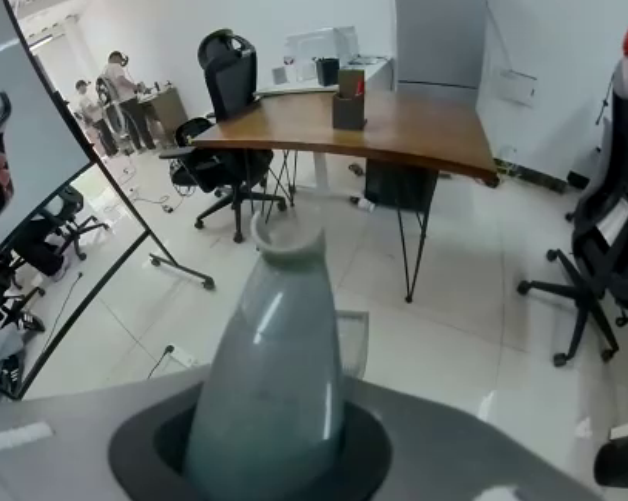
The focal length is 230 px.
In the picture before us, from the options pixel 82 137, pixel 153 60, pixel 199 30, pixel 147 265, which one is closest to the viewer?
pixel 82 137

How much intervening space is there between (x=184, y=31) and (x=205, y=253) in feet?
8.879

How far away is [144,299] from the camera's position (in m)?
1.177

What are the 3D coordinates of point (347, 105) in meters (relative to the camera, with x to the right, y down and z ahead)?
(0.111, -0.410, 0.610)

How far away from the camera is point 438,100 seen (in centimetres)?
80.9

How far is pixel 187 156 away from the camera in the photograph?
1.013m

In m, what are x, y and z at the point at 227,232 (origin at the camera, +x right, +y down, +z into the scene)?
(-0.584, -0.126, 1.504)

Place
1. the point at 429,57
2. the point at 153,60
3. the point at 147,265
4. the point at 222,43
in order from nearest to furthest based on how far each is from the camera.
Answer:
the point at 222,43 → the point at 429,57 → the point at 147,265 → the point at 153,60

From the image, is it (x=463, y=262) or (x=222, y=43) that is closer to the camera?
(x=222, y=43)

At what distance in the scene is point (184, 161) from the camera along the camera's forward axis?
102.9cm

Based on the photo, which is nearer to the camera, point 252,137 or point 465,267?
point 252,137

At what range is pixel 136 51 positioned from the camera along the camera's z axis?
6.748ft

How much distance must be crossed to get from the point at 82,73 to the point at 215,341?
498.9 centimetres

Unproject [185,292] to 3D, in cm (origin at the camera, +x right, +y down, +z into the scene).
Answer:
(-73.7, 25.3, 121.2)

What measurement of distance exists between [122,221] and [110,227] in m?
0.148

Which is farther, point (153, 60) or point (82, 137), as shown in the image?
point (153, 60)

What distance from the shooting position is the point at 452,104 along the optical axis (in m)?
0.783

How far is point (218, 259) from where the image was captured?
1.354 meters

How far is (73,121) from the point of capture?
0.507 metres

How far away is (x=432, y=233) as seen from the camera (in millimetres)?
1384

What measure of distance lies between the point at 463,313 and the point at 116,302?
1.995 m

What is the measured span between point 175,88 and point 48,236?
2.567 meters

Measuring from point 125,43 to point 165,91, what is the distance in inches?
45.08
